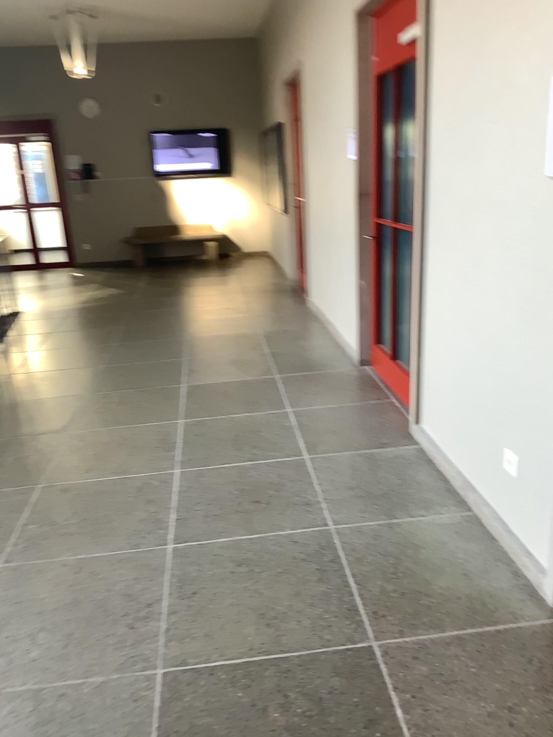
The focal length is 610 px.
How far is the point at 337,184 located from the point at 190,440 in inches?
98.5

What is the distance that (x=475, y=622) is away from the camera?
205 cm

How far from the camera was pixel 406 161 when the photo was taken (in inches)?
135

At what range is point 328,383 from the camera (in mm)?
4316

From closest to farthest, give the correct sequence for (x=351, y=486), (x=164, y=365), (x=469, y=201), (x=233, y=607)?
(x=233, y=607) → (x=469, y=201) → (x=351, y=486) → (x=164, y=365)

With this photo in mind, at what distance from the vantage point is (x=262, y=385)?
433 centimetres

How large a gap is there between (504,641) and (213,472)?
5.34 feet

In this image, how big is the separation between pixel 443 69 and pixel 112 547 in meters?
2.49

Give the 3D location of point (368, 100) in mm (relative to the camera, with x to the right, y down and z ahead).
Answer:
(603, -1760, 4059)

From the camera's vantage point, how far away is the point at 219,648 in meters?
2.00

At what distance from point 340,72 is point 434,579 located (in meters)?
3.71

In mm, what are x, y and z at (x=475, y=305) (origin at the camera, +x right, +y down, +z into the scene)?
(818, -253, 2537)

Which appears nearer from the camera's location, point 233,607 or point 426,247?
point 233,607

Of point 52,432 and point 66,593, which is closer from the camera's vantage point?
point 66,593

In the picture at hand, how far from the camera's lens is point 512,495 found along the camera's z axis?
2.33 m

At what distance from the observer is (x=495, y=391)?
2418 millimetres

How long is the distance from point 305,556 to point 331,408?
59.8 inches

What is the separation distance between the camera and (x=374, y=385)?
4219mm

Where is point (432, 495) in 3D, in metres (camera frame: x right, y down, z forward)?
(0.71, 0.60, 2.83)

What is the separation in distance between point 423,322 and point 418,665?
1725 millimetres

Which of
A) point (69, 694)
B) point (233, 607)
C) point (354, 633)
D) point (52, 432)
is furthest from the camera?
point (52, 432)

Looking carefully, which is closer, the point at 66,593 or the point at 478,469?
the point at 66,593

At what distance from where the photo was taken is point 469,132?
8.03 feet
